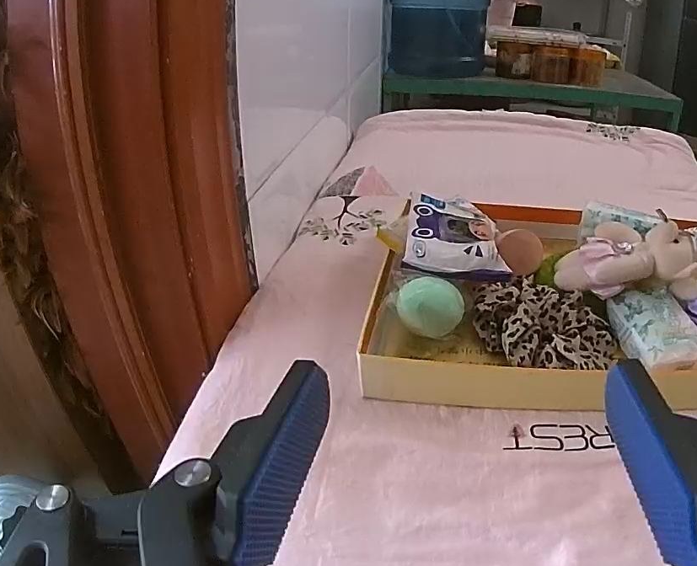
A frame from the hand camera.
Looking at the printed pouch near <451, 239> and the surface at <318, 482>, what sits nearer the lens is the surface at <318, 482>.
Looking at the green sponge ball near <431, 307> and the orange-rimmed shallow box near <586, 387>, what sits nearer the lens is the orange-rimmed shallow box.
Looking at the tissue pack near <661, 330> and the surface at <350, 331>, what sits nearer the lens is the tissue pack near <661, 330>.
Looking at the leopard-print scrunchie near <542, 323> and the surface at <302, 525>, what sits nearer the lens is the surface at <302, 525>.
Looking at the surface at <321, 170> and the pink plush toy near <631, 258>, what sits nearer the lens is the pink plush toy near <631, 258>.
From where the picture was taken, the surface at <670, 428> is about 7.9 cm away.
